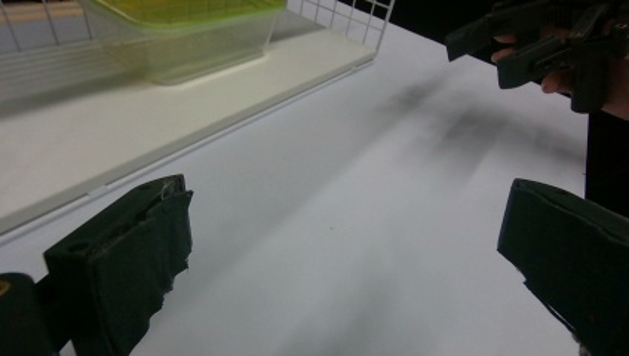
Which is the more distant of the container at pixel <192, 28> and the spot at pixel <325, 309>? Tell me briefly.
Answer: The container at pixel <192, 28>, I'd say.
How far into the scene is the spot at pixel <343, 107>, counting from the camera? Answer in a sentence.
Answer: It's about 12.2 in away.
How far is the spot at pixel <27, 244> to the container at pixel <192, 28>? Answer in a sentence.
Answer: That's roughly 6.4 in.
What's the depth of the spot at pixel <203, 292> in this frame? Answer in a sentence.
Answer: I'd estimate 6.1 in.
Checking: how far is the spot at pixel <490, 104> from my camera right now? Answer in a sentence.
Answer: Its depth is about 15.1 in.
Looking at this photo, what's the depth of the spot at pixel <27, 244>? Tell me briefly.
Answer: Close to 6.1 in.
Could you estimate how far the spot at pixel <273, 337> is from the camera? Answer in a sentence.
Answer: The spot at pixel <273, 337> sits about 5.7 in away.
